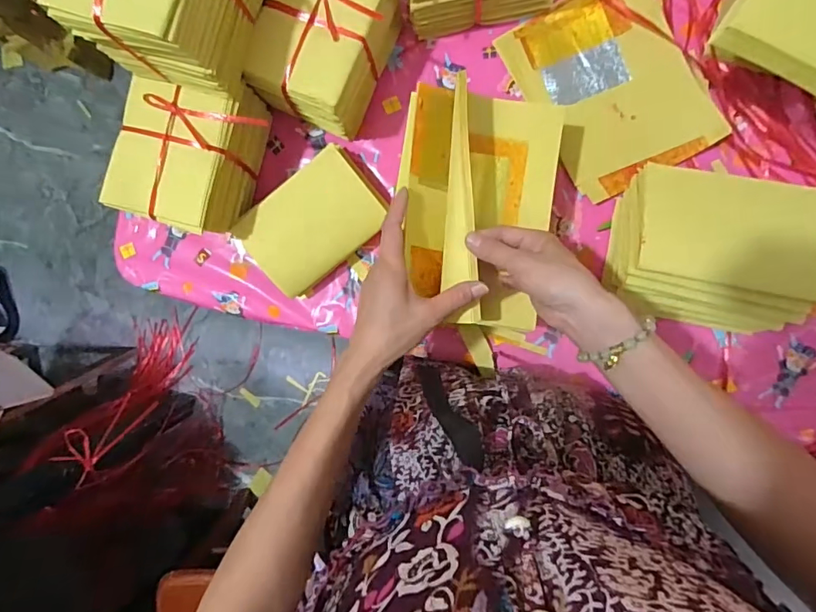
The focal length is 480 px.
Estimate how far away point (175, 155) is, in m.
0.50
